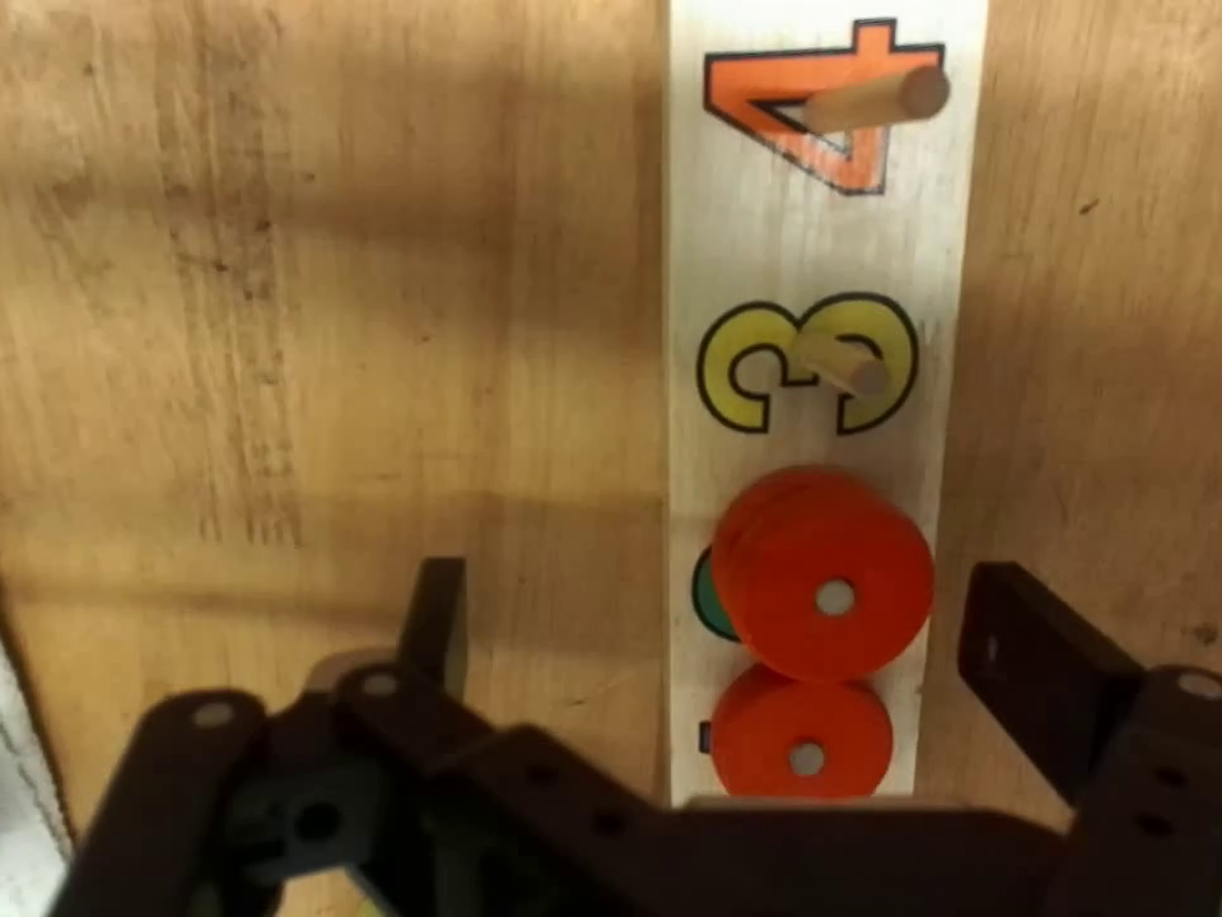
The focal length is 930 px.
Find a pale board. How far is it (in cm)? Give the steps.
Location: (784, 240)
Endpoints: (669, 398), (947, 404)
Apparent size = √((947 − 669)² + (404 − 398)²) = 278 px
True size ≈ 5.4 cm
Depth = focal length × true size / apparent size = 930 × 5.4 / 278 = 18.1 cm
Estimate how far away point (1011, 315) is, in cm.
18.5
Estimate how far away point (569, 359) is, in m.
0.185
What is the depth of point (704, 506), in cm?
18.4
